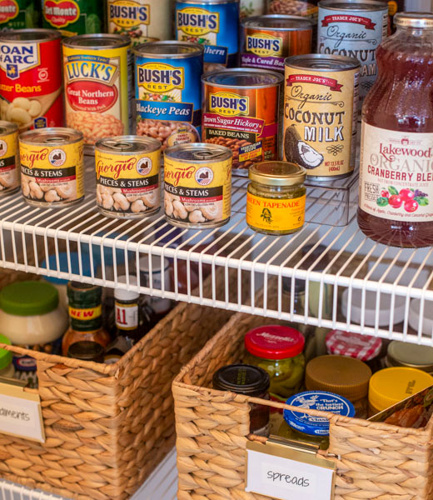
the green tapenade jar at <276, 197> depth estimate: 1.15m
depth order pixel <296, 429> vs pixel <301, 9> - farther: pixel <301, 9>
depth of pixel <67, 15>: 1.38m
pixel <211, 147> camera range: 1.22m
straight-line distance the green tapenade jar at <276, 197> to pixel <301, 9>: 0.32m
